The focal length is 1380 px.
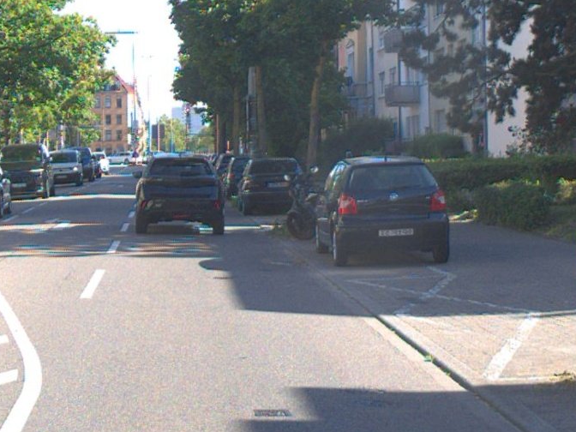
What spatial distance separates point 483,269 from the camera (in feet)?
58.7

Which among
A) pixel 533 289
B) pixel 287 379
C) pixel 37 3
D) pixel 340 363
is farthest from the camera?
pixel 37 3

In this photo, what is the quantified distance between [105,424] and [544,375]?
328 centimetres

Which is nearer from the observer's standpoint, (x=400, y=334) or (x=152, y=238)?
(x=400, y=334)

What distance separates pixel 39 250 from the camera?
21.8 metres

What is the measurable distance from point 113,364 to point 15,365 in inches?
28.7

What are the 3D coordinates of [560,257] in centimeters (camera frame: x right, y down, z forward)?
(370, 53, 1918)

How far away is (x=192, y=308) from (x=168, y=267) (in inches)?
196

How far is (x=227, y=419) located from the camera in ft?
26.8

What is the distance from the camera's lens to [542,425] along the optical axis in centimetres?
809

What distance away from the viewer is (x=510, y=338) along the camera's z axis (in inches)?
468

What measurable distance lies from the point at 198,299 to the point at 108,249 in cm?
765

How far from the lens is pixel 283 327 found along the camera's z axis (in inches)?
493

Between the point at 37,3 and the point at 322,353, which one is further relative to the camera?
the point at 37,3

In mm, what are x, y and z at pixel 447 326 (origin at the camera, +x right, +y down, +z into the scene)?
(1434, 939, 12634)

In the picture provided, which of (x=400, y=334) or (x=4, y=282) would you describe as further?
(x=4, y=282)

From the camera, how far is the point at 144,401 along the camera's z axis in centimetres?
872

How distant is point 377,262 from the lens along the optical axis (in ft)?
64.2

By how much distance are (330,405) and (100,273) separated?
948 cm

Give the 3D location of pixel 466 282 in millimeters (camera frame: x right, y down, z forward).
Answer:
(2073, 729, 16367)

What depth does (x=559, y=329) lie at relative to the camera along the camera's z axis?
12.2 metres

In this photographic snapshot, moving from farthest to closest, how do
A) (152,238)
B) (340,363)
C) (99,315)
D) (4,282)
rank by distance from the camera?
(152,238)
(4,282)
(99,315)
(340,363)

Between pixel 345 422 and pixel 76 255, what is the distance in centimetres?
1331
